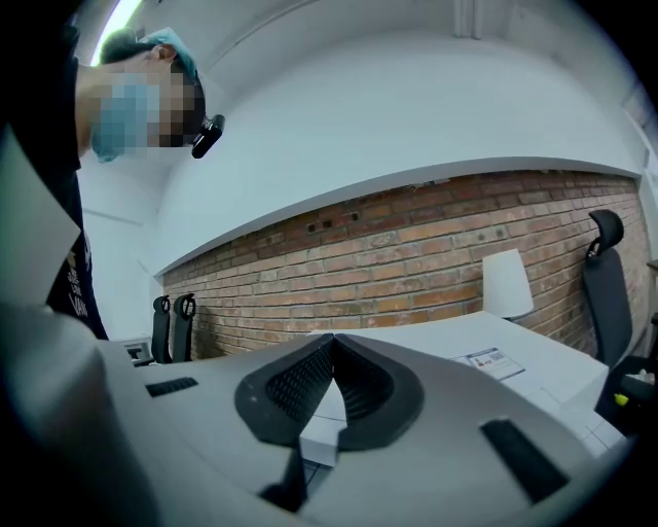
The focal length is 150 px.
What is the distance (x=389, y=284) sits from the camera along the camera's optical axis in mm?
532

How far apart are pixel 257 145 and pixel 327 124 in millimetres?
413

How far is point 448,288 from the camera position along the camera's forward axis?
1.496ft

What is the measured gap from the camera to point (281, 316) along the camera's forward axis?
67.9 cm

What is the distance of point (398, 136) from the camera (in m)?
0.427

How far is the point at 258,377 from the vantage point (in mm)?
53

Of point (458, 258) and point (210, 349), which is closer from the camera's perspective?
point (458, 258)

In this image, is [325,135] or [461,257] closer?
[461,257]

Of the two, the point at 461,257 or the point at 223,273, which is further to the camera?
the point at 223,273

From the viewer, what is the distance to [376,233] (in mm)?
567

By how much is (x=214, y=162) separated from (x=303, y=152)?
85.0 cm

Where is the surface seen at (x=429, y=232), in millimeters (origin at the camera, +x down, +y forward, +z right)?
(-95, 500, 346)

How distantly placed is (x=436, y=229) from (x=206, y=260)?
4.591 feet

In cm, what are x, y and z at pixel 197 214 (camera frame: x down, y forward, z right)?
(-29.9, 84.3, -91.1)

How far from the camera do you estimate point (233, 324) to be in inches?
31.58

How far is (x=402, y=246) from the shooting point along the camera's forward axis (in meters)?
0.530

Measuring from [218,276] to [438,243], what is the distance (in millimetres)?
1208
